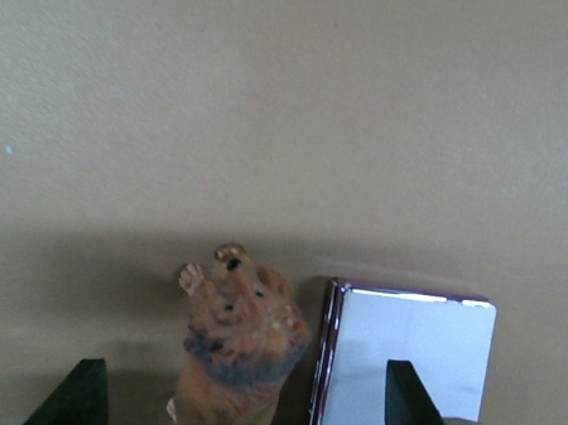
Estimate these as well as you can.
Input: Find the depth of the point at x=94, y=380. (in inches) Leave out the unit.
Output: 5.6
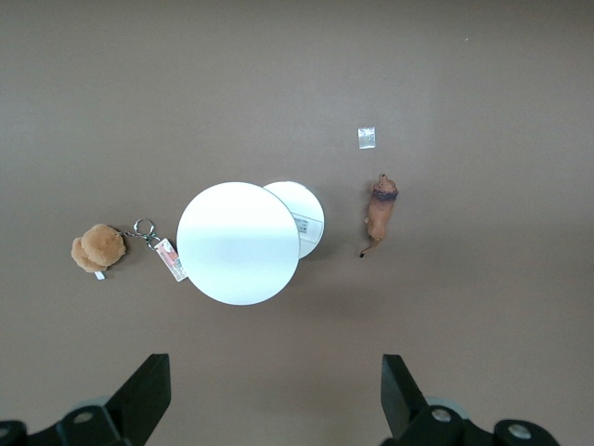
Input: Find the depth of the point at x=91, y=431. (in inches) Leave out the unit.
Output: 3.8
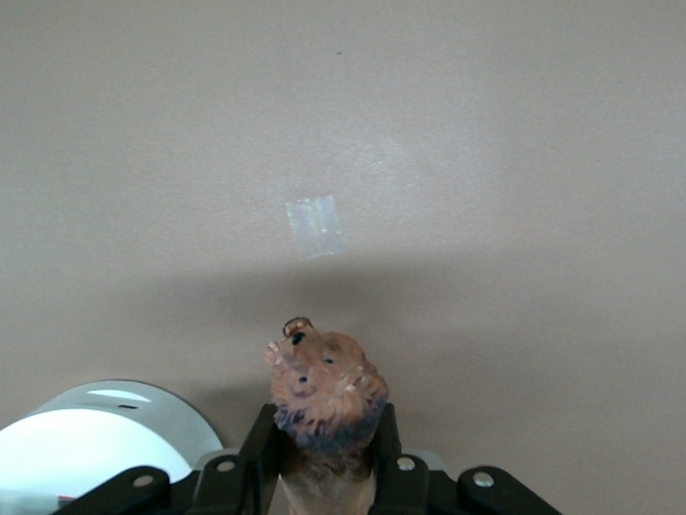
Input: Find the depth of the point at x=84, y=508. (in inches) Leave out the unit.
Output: 3.9
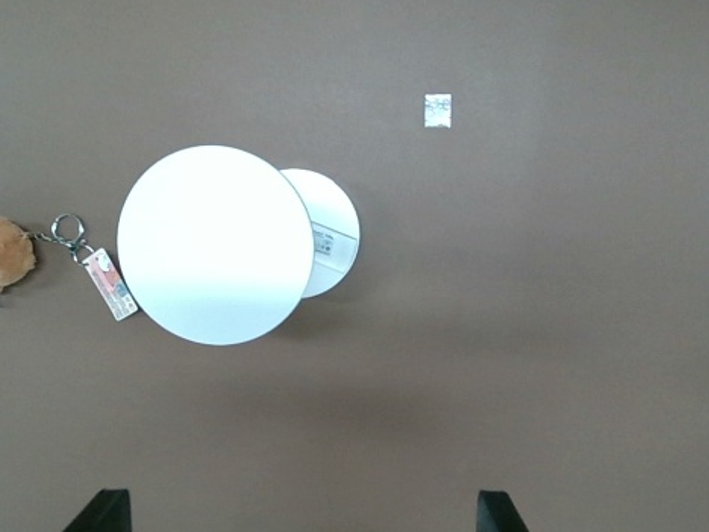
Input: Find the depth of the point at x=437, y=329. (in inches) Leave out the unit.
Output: 22.4
